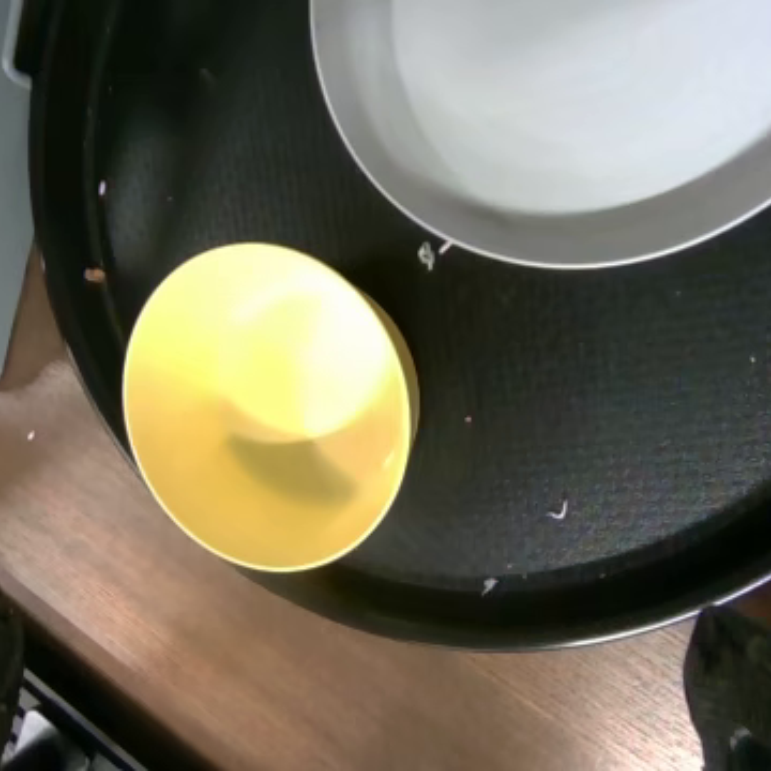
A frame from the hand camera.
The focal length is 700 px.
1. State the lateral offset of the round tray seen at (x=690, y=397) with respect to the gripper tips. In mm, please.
right 117
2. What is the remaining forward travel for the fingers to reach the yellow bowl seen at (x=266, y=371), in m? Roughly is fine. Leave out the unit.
0.20
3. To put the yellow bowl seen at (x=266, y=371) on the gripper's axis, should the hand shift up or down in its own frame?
down
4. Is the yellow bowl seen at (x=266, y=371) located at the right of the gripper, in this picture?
no
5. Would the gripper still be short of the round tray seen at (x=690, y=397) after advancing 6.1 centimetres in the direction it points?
yes
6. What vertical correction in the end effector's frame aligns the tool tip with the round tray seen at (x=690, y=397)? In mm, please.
down 32
